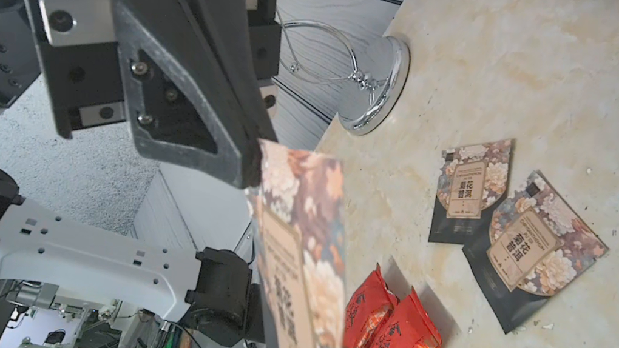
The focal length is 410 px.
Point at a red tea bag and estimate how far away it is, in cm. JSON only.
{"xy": [372, 303], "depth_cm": 38.5}
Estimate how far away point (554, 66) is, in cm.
34.3
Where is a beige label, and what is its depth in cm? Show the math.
Location: (526, 242)
Edges: (496, 271), (545, 224)
Size in pixels = √((545 − 496)² + (271 − 224)²) = 68 px
True size ≈ 4.9 cm
Distance from the camera = focal length × true size / size in pixels = 410 × 4.9 / 68 = 29.5 cm
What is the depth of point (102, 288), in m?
0.42
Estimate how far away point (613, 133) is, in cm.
28.0
